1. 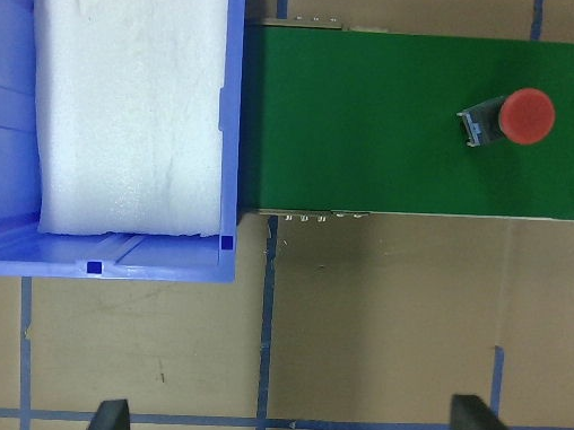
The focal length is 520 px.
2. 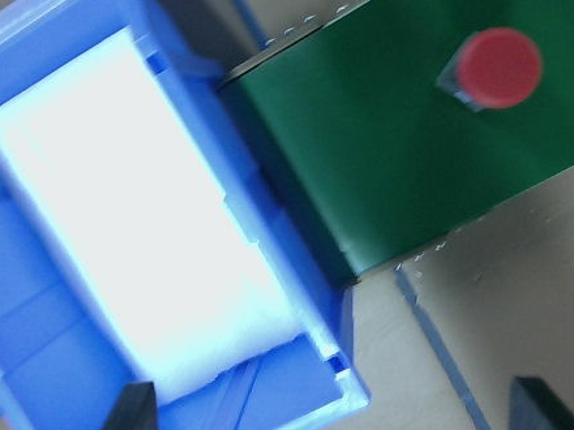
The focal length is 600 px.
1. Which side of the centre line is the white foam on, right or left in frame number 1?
Left
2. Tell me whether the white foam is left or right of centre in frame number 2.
Left
